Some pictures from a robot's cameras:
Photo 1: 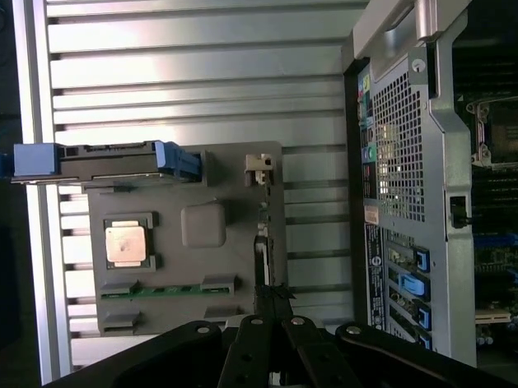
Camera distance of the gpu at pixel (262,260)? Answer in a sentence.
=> Its depth is about 287 millimeters.
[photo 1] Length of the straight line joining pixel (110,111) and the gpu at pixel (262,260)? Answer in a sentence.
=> The distance is about 242 millimeters.
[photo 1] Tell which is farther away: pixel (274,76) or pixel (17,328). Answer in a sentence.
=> I think pixel (17,328).
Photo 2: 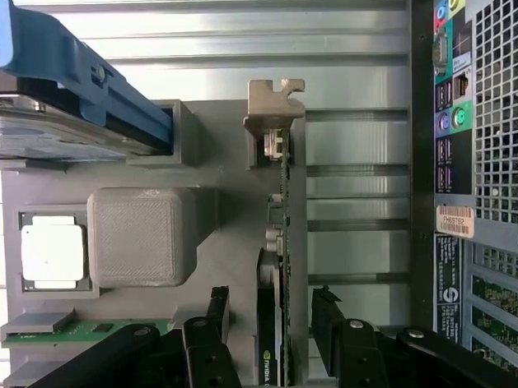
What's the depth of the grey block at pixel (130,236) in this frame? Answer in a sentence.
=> Its depth is about 90 millimeters.
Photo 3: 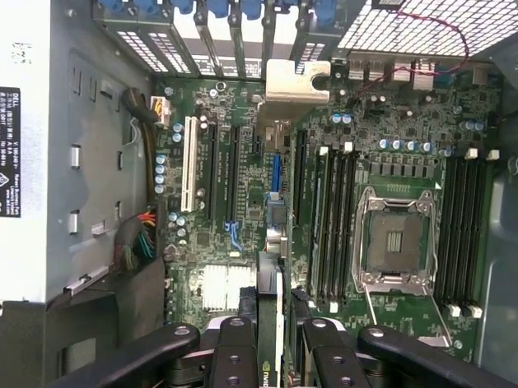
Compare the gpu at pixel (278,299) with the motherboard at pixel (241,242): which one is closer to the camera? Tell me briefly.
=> Going with the gpu.
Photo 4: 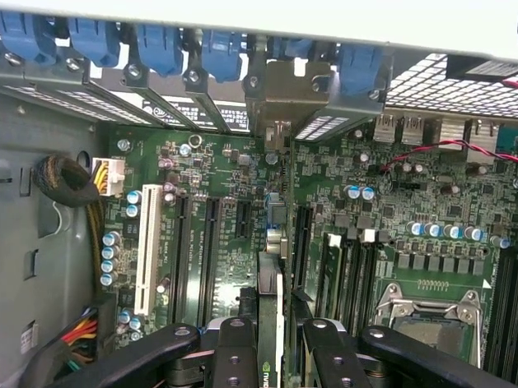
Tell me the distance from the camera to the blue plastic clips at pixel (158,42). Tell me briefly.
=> About 93 millimeters.
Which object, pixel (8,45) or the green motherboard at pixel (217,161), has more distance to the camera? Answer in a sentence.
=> The green motherboard at pixel (217,161), it's more distant.
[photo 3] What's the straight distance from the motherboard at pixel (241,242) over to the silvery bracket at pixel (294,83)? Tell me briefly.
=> Looks like 211 millimeters.
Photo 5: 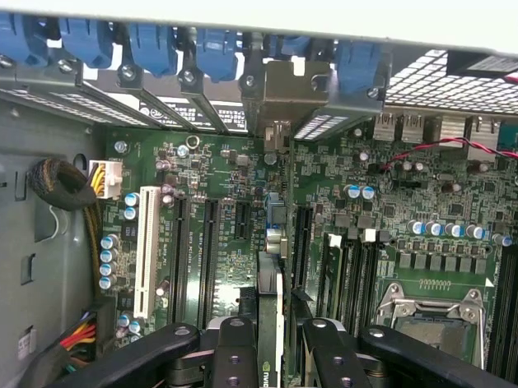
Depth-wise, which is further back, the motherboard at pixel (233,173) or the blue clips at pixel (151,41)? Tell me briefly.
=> The motherboard, I'd say.
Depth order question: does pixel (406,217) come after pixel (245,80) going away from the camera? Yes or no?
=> Yes
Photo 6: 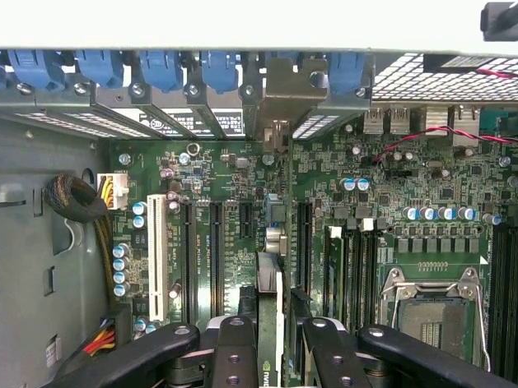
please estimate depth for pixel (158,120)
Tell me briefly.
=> About 153 millimeters from the camera.
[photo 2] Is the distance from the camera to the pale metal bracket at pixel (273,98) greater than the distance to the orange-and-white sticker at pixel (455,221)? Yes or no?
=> No
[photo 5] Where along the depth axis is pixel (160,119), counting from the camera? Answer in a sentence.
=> The camera is 180 millimeters from pixel (160,119).
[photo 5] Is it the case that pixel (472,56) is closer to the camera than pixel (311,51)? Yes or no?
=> Yes
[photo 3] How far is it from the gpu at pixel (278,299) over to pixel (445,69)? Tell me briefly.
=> roughly 274 millimeters
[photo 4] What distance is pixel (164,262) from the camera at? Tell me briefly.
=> Looks like 220 millimeters.
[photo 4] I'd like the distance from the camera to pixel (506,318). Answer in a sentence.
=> The camera is 225 millimeters from pixel (506,318).
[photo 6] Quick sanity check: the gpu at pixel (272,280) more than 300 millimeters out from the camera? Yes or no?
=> No
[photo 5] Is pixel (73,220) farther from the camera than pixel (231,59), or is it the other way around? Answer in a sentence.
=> Pixel (73,220) is the more distant one.
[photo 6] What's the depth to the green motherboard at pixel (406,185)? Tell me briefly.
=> 231 millimeters or so.
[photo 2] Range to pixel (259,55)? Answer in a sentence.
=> The depth is 234 millimeters.
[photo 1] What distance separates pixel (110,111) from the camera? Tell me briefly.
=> Approximately 365 millimeters.
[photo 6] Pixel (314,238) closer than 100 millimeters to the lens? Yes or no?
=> No
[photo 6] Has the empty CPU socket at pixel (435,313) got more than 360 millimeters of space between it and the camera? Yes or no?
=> No
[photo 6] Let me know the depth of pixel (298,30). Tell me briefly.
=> Close to 77 millimeters.
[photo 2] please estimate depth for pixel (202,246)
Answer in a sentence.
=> Its depth is about 230 millimeters.
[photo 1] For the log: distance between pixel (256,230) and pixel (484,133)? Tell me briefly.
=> roughly 266 millimeters
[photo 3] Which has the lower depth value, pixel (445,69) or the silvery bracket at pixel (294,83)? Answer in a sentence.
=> It looks like the silvery bracket at pixel (294,83) is nearer.
